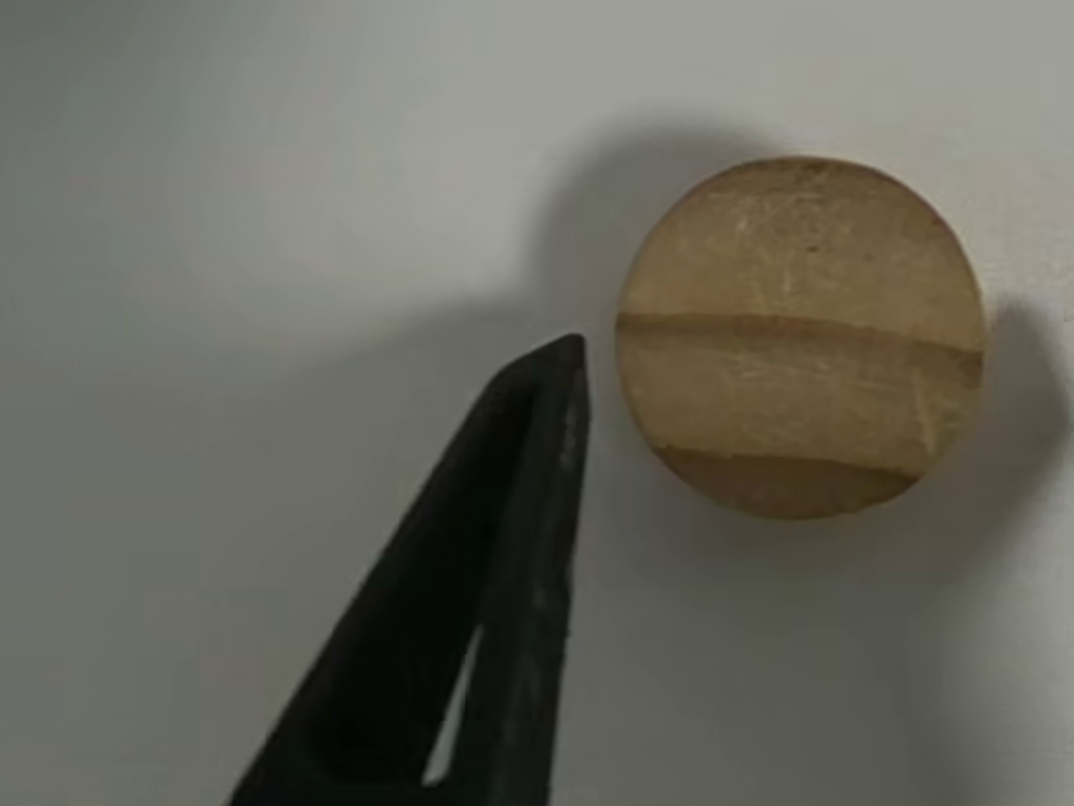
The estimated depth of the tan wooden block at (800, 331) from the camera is 120 millimetres.
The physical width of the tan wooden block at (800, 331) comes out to 33 millimetres.
